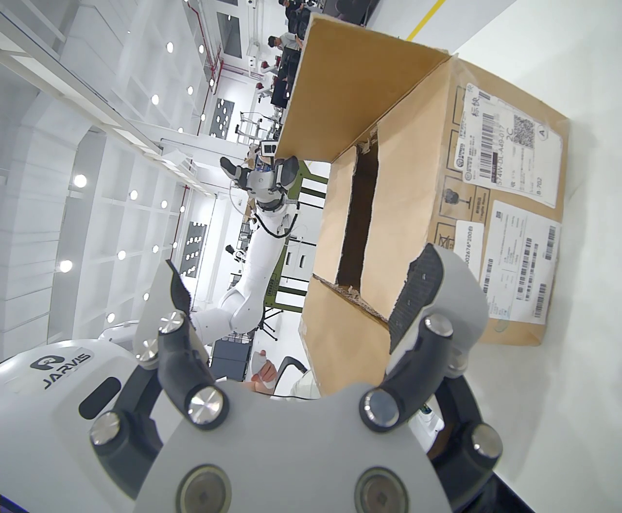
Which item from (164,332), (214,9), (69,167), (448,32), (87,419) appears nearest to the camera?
(164,332)

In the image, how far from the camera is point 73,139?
4.010 metres

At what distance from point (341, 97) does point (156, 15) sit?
7.127 metres

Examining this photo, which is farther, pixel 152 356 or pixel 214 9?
pixel 214 9

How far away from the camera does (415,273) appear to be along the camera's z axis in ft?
0.305

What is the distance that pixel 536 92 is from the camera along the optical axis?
246 mm

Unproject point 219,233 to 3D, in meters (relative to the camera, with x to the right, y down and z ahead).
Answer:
(-2.499, -0.355, 7.053)

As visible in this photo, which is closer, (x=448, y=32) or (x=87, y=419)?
(x=87, y=419)

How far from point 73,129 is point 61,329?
3728 mm

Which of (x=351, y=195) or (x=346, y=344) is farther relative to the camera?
(x=351, y=195)

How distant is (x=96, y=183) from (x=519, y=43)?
6.040m

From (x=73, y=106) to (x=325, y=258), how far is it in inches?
234.77

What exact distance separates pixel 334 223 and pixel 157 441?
1.176 ft

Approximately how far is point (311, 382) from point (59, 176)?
5562 mm

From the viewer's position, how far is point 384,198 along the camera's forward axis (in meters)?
0.268

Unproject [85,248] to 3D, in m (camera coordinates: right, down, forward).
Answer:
(-4.295, 0.061, 4.435)

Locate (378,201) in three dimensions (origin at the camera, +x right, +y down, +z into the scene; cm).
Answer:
(9.3, -5.4, 28.3)

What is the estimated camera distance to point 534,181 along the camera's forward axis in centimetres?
19.9

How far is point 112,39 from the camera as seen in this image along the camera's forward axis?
4.001 m

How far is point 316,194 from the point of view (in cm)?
139.7

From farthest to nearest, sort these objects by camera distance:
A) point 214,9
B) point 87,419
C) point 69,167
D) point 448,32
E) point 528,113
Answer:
1. point 214,9
2. point 69,167
3. point 448,32
4. point 87,419
5. point 528,113

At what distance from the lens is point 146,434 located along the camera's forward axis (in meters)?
0.062

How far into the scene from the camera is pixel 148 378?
2.88 inches
